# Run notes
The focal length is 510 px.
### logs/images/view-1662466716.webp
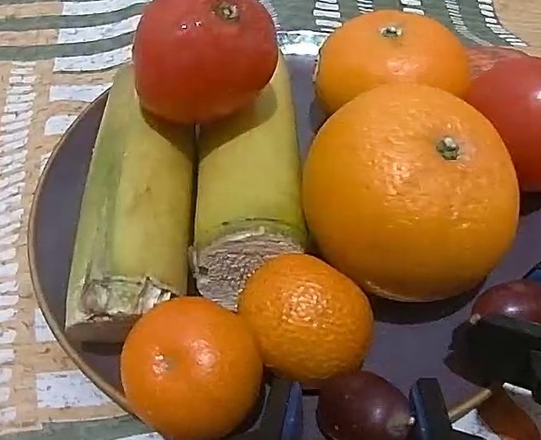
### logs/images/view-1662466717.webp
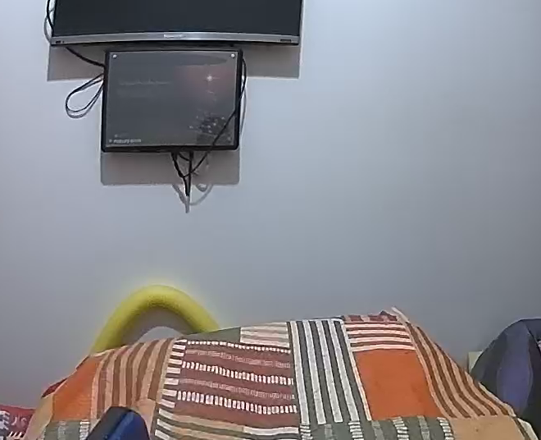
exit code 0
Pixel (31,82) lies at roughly 53.4 in from the camera.
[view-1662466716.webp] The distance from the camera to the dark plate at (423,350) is 5.6 in.
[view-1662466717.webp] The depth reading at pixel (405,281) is 64.2 in.
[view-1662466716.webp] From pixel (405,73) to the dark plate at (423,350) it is 3.8 in.
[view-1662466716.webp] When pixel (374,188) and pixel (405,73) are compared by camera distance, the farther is pixel (405,73).
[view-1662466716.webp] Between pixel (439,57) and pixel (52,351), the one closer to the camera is pixel (52,351).
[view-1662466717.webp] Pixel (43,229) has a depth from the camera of 55.9 in.
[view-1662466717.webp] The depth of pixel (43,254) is 56.3 in.
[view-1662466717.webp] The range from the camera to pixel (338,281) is 62.8 in.
